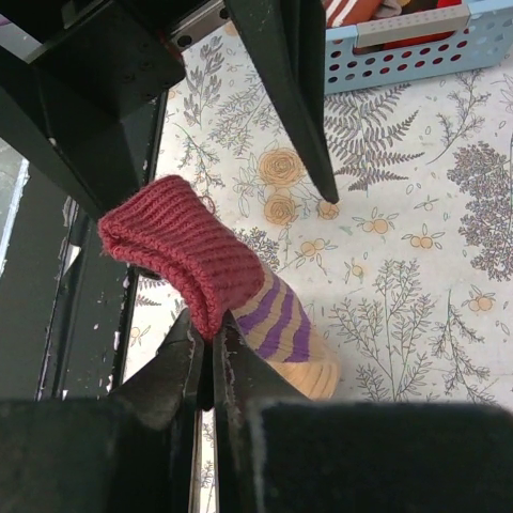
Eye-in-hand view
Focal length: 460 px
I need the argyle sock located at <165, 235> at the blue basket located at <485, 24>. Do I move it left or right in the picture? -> right
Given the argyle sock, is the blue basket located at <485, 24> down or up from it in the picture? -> up
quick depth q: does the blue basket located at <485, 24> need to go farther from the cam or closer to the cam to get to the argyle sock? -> closer
